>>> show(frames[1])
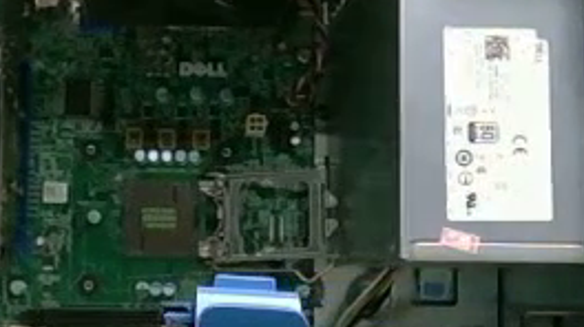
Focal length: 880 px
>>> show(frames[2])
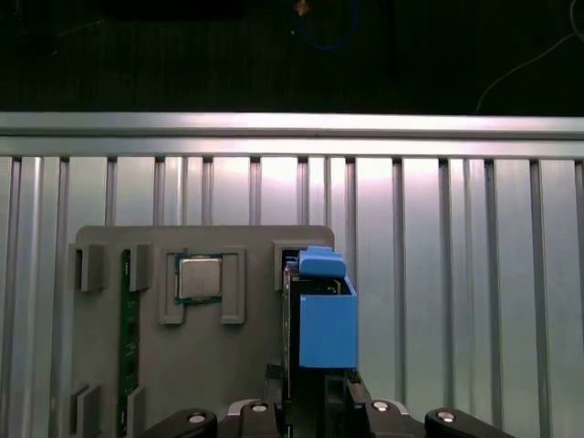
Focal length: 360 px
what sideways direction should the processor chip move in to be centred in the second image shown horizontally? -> right
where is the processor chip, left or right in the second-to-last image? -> left
